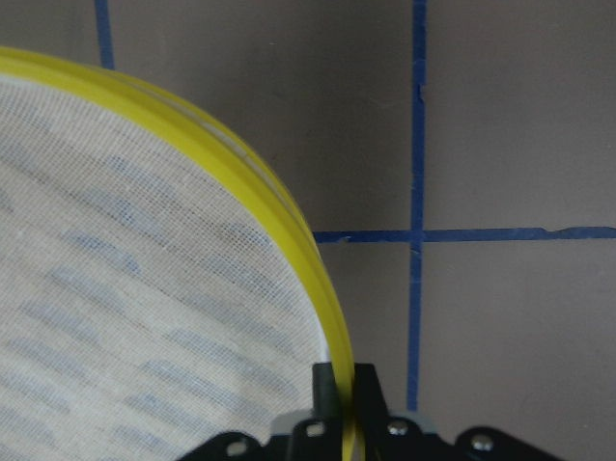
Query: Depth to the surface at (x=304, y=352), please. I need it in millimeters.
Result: 175
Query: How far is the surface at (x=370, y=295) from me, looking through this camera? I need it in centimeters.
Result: 38
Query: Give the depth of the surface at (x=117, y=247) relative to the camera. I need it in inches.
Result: 7
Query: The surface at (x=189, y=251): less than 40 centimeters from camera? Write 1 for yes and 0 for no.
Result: 1
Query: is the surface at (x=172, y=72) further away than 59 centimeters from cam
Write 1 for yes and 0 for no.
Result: 0
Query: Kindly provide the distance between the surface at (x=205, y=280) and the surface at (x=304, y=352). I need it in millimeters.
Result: 48
